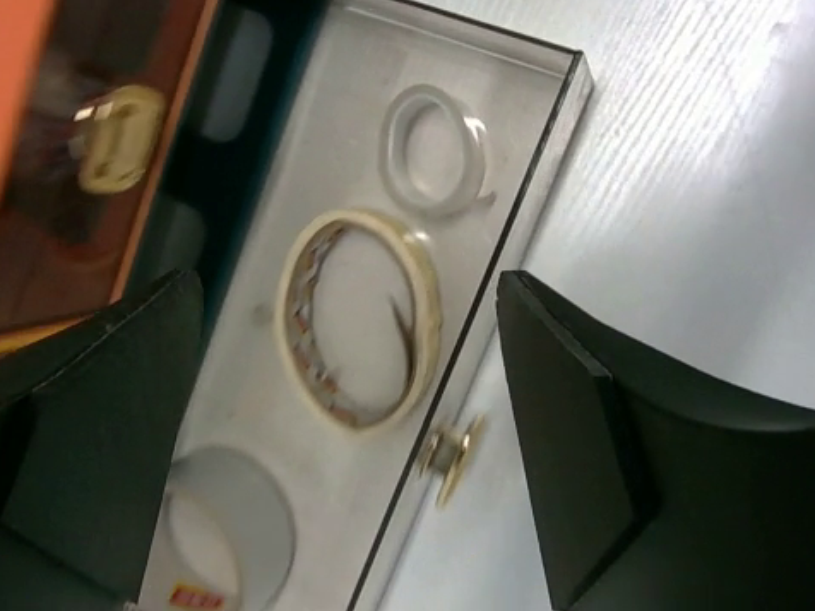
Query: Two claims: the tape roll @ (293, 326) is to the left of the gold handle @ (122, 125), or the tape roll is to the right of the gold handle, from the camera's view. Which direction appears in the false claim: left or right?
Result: left
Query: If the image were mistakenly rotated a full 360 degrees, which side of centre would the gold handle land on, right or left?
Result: left
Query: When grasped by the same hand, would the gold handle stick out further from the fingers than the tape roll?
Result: no
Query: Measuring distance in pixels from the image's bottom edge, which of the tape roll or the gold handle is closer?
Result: the tape roll
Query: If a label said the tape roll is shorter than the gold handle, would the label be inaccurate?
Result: yes
